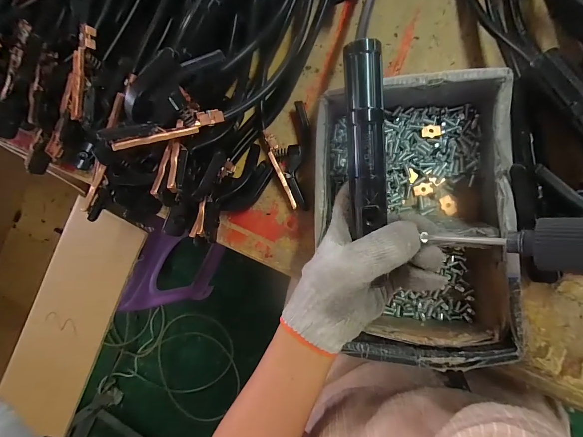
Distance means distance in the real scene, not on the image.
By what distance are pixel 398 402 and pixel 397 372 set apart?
110mm

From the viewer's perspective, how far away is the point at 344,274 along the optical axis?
0.226 m

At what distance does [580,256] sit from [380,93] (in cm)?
16.4

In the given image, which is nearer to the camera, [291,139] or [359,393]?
[359,393]

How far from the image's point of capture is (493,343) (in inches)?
10.36

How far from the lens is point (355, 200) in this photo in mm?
244

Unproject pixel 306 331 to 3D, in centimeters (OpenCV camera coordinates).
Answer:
(1.3, 9.3, 24.6)

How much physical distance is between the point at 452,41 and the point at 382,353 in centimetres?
33.4

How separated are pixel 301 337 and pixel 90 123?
0.967ft

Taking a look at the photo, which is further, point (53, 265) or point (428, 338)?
point (53, 265)

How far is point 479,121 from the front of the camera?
0.309 metres

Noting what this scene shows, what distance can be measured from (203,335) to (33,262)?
0.655m

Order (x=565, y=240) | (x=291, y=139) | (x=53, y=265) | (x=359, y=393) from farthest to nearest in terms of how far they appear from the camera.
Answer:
(x=53, y=265)
(x=291, y=139)
(x=359, y=393)
(x=565, y=240)

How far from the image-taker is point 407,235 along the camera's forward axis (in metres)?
0.224

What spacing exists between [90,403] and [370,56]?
61.33 inches

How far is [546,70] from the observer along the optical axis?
253mm

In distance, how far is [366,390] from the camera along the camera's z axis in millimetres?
305

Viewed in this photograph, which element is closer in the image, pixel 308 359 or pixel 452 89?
pixel 308 359

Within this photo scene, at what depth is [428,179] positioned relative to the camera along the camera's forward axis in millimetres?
317

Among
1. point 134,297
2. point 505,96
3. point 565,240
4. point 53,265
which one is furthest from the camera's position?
point 134,297

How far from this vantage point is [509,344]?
0.257m

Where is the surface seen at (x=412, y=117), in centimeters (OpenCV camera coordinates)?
(12.7, -10.6, 31.3)

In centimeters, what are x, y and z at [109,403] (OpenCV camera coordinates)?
(-76.7, 77.9, 125.2)
